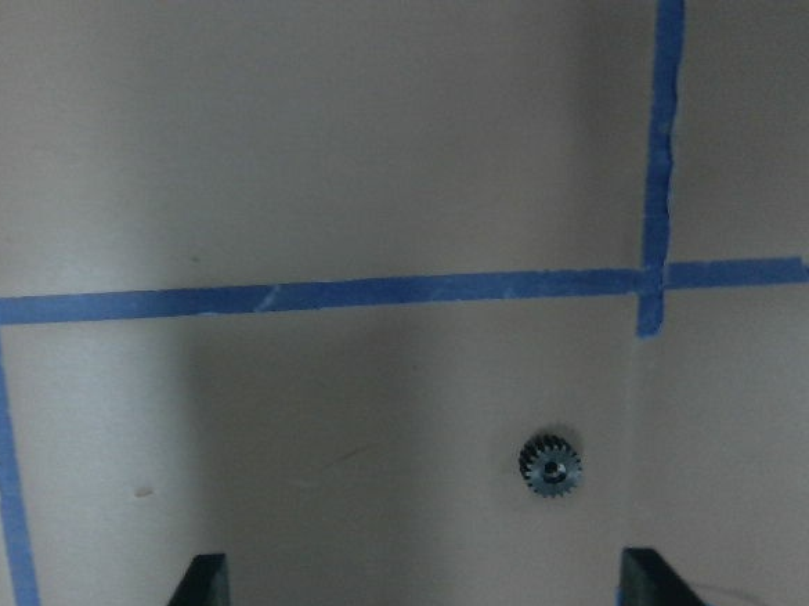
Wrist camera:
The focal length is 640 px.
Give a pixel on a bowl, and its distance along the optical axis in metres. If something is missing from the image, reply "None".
None
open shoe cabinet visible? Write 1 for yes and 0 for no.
0
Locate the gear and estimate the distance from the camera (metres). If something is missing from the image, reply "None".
<549, 464>, 0.246 meters
